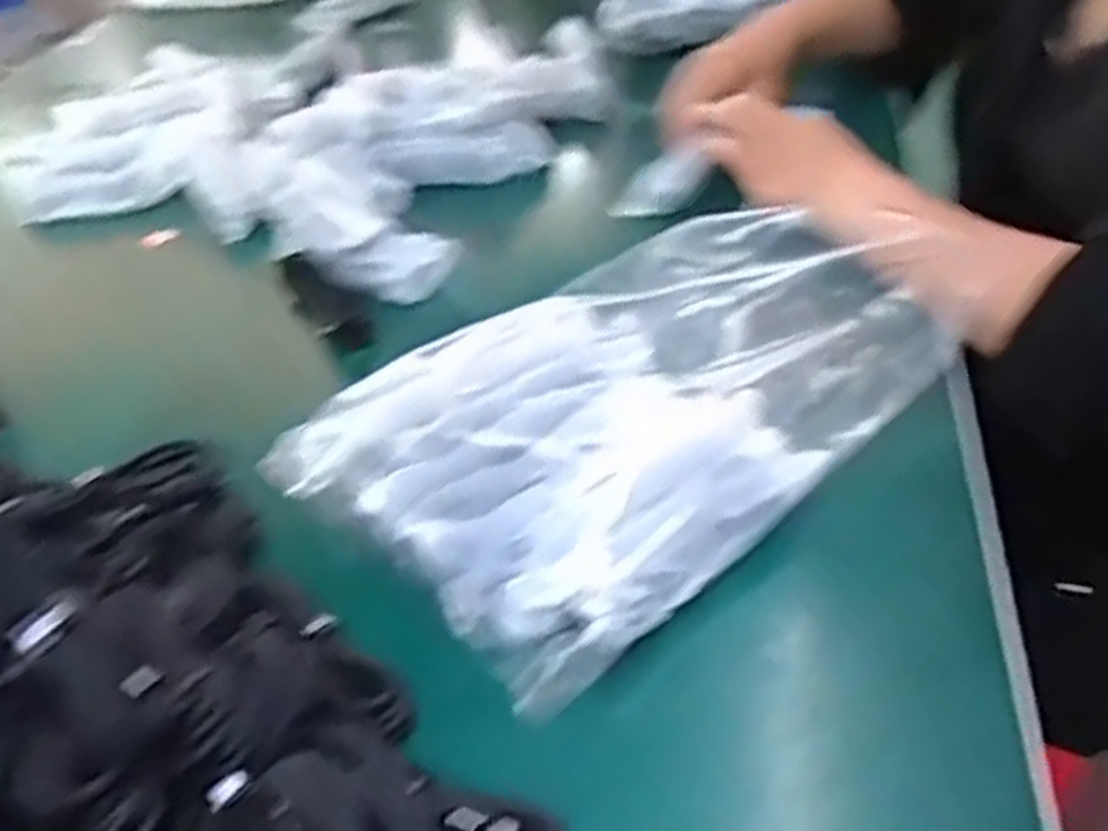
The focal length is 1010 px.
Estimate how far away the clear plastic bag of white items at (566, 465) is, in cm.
52.0
